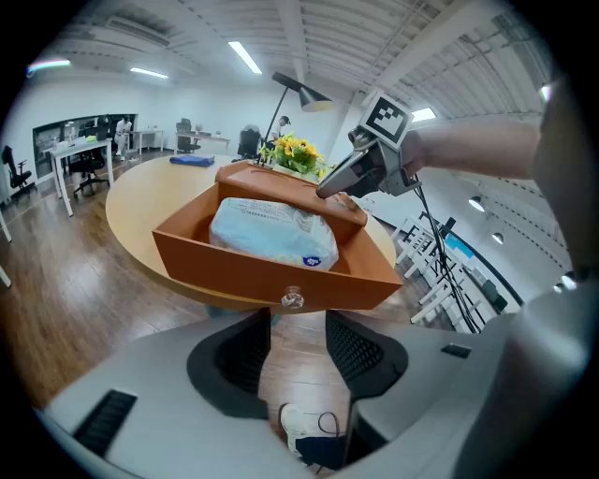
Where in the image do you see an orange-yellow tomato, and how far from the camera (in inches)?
no orange-yellow tomato in view

Locate the open drawer with one point.
(266, 276)

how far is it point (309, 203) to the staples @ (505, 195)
not found

